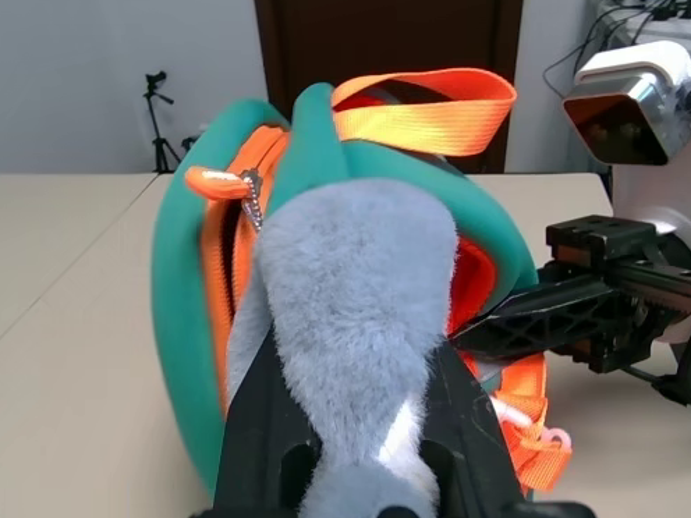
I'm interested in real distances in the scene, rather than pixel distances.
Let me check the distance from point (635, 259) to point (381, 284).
187 mm
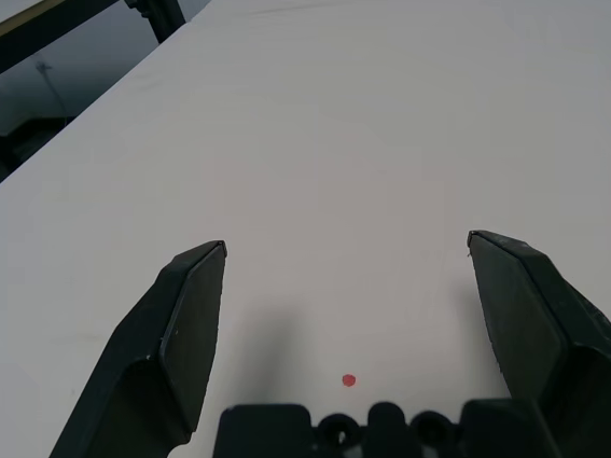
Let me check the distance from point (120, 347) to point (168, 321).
10 mm
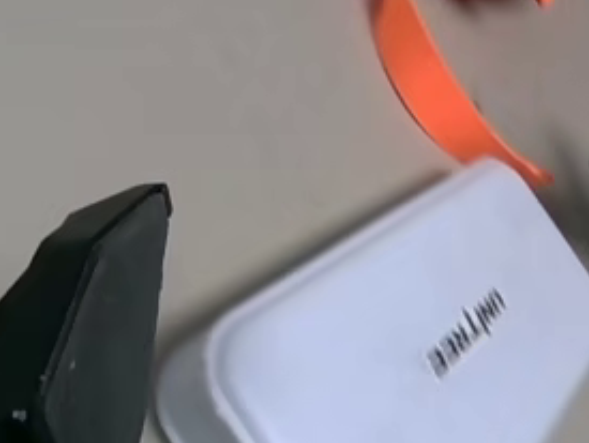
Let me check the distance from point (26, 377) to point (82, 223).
30 mm
